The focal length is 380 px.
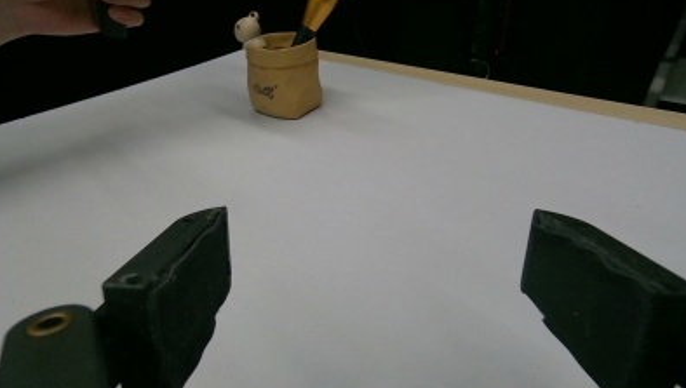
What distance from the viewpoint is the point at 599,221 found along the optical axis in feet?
0.817

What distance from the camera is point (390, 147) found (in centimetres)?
35.5

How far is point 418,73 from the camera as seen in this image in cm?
56.7

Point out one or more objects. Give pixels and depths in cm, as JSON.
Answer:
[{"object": "pot", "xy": [282, 75], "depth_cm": 39.4}]

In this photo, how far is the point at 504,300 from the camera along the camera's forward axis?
20.4 cm

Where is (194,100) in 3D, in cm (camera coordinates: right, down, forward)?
(-19.8, -12.5, 50.2)

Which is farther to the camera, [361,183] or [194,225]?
[361,183]

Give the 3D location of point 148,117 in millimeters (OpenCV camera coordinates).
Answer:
(-239, -95, 463)

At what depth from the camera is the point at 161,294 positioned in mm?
63

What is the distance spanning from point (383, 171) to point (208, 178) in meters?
0.154

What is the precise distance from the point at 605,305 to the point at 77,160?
0.448m

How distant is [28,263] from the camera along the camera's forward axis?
25.8cm

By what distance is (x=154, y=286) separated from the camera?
62 millimetres

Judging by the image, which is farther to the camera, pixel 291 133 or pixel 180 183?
pixel 291 133

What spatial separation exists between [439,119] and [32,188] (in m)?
0.396

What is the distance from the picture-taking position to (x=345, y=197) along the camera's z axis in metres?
0.294

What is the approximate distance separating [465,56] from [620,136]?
1501 mm

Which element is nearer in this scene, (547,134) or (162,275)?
(162,275)
